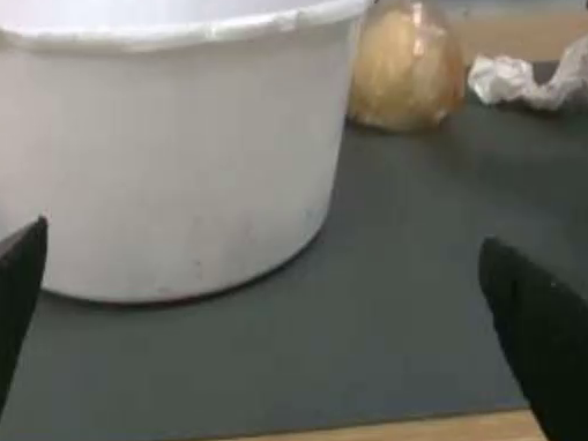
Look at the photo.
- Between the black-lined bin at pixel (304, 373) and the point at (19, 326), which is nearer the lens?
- Not in the image
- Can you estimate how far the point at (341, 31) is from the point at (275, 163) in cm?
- 4.6 cm
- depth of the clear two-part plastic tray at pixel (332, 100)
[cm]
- Not found
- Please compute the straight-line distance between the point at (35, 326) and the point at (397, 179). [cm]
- 21.3 cm
